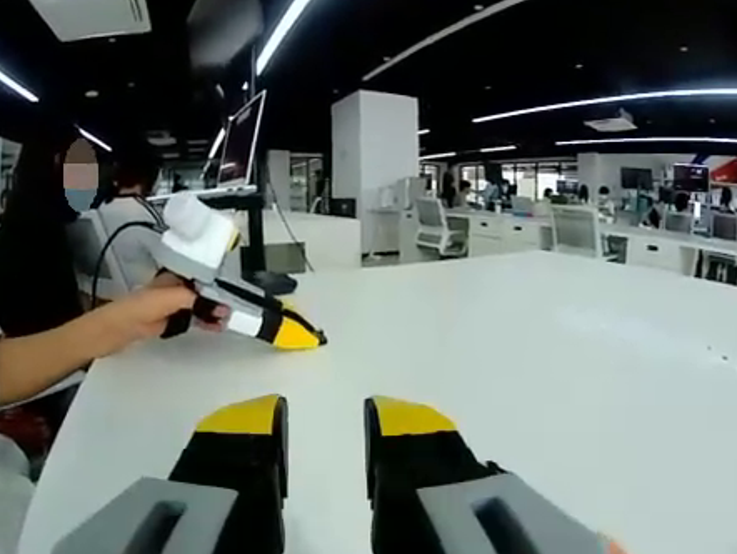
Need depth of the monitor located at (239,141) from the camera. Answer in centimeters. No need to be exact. I'd estimate 89 cm.
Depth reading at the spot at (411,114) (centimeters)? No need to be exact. Somewhere near 502 cm.
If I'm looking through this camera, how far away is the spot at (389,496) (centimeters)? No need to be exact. Maybe 7 cm.
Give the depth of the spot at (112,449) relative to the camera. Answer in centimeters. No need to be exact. It's roughly 17 cm from the lens.
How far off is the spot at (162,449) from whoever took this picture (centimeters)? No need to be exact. Roughly 18 cm from the viewpoint.
